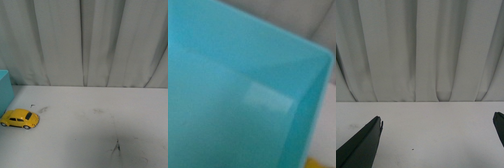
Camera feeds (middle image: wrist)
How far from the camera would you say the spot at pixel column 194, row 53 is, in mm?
472
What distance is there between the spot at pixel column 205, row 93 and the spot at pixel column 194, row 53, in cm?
7.2
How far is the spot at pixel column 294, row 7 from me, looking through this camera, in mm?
413
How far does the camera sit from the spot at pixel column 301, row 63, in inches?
16.3
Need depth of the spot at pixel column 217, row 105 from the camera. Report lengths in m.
0.428
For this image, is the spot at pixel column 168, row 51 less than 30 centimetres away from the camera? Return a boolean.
False
